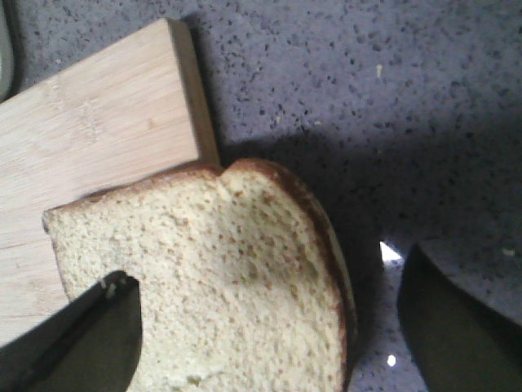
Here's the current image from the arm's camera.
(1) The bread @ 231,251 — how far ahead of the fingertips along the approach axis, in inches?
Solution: 1.6
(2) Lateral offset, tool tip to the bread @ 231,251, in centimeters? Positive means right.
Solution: -1.4
